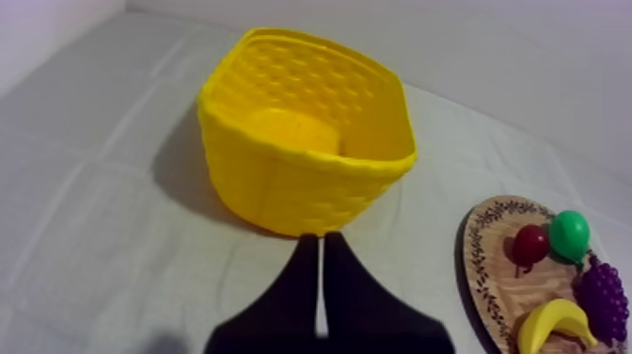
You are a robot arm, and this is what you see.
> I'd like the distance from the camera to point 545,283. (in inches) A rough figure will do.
16 in
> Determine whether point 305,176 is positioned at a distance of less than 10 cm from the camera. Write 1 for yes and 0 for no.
0
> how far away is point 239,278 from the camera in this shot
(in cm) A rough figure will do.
31 cm
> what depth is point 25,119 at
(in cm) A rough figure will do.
37 cm
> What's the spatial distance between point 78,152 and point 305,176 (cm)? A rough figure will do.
28 cm
